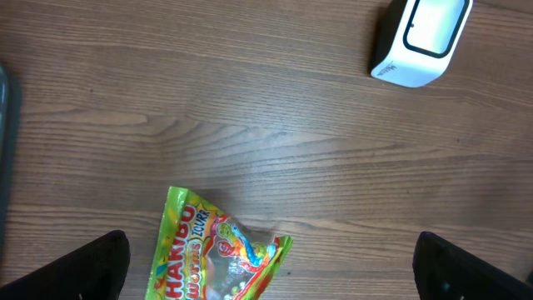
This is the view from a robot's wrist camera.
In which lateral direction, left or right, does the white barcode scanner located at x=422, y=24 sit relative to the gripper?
Right
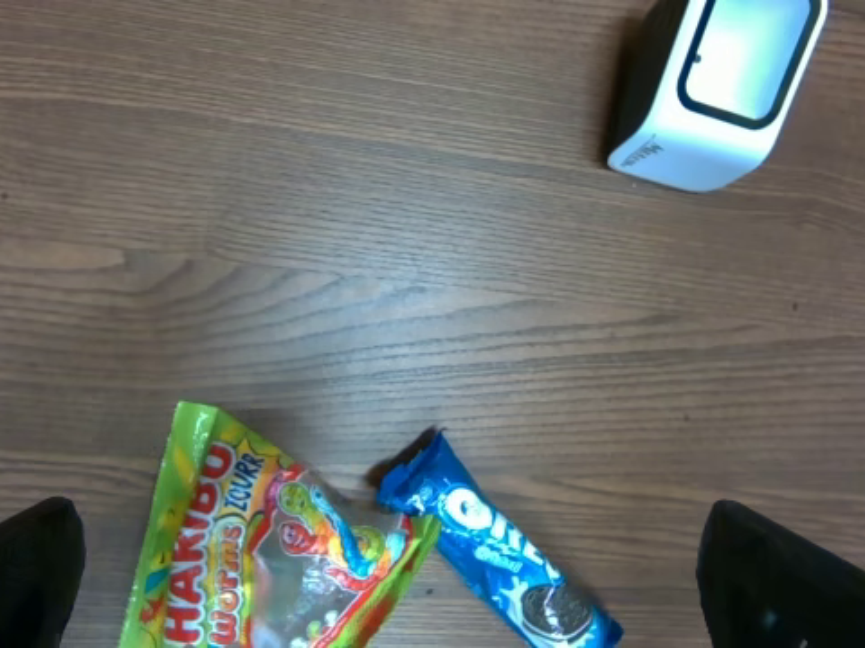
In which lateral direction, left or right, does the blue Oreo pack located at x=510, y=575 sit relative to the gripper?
Right
